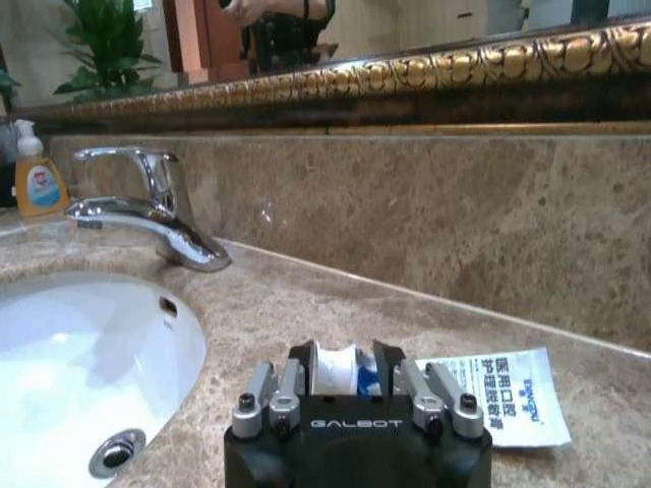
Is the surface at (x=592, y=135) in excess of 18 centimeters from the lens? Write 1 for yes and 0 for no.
1
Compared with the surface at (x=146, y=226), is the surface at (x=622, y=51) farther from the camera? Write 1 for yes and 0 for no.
0
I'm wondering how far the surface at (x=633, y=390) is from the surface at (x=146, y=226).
48.4 centimeters
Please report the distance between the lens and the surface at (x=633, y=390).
22.2 centimeters
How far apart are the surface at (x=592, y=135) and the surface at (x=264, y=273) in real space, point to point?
33.7 centimeters
